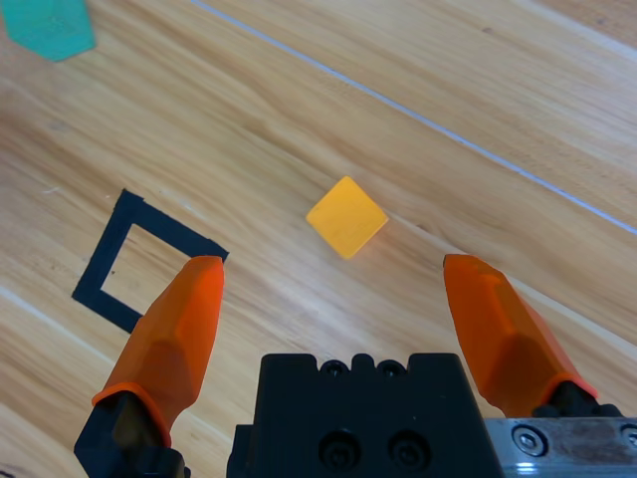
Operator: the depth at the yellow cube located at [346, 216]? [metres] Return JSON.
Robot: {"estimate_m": 0.246}
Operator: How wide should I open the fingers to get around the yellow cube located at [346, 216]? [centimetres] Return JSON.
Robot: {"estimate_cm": 3.9}
